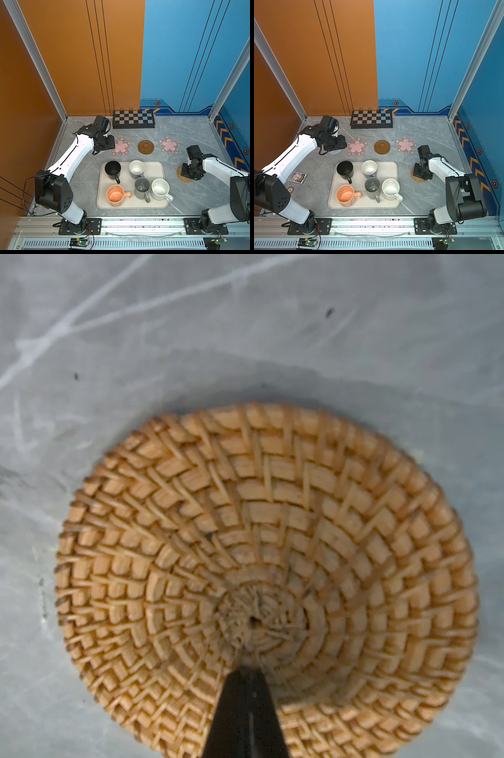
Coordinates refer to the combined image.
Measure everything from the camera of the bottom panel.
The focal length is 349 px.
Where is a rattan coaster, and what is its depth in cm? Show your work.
Pixel: (265, 540)
Edge pixels: (57, 561), (477, 618)
Size in pixels = √((477 − 57)² + (618 − 561)²) = 424 px
Actual size ≈ 10.5 cm
Depth = focal length × actual size / size in pixels = 349 × 10.5 / 424 = 8.6 cm
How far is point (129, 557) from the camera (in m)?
0.088
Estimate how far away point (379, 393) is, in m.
0.076
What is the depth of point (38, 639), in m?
0.105
